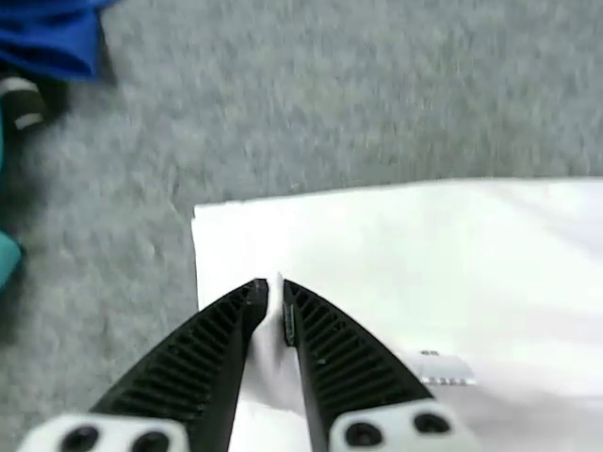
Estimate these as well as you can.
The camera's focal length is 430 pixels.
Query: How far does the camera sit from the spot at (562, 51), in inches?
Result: 8.3
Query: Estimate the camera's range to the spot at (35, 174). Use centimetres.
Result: 18.8
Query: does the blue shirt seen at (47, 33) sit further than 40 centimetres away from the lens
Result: Nope
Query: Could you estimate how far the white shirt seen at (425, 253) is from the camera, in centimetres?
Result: 17.6
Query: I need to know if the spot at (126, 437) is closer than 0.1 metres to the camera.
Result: Yep
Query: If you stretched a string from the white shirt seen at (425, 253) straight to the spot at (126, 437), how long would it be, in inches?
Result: 5.3
